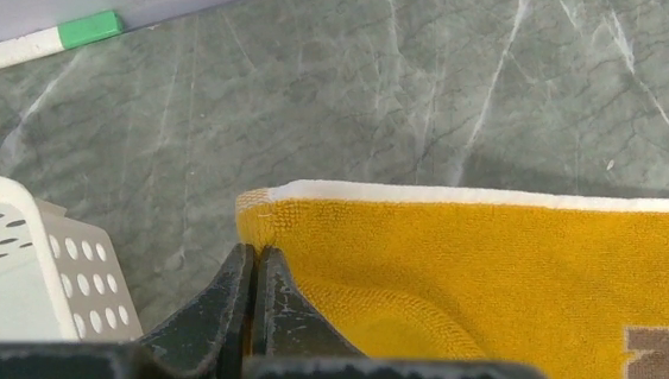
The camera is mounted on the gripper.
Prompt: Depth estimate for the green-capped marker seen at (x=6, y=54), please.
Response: Approximately 247 mm.

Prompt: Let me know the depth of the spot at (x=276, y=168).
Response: 251 mm from the camera.

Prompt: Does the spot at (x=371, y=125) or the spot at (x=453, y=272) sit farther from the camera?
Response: It's the spot at (x=371, y=125).

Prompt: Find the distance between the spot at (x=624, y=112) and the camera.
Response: 260 mm, roughly.

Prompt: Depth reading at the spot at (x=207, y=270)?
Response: Close to 242 mm.

